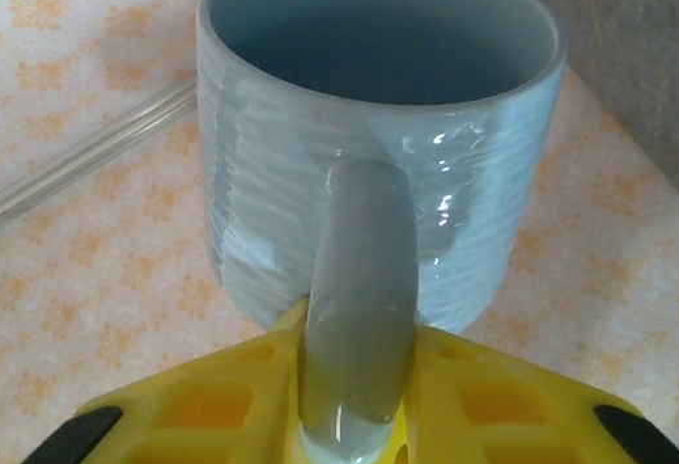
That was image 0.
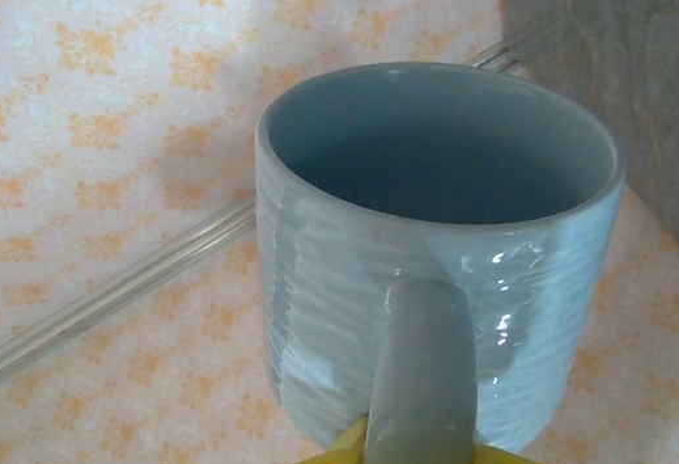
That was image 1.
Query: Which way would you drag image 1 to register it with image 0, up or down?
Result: Up.
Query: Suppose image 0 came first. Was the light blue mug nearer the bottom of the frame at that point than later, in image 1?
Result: No.
